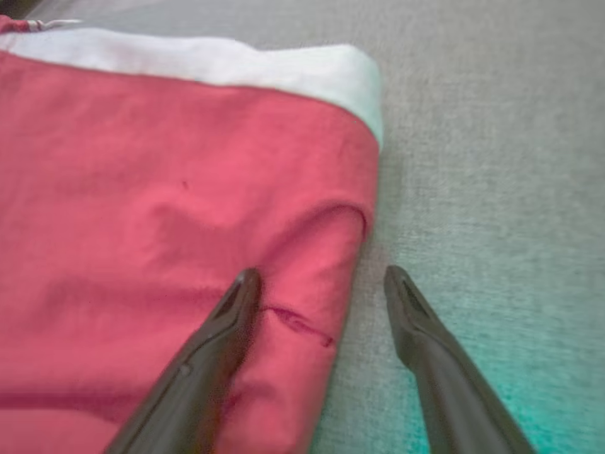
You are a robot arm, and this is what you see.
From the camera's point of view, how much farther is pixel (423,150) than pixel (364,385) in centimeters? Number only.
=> 3.0
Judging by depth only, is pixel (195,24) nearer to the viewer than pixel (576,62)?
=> No
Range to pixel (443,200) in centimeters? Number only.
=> 10.4
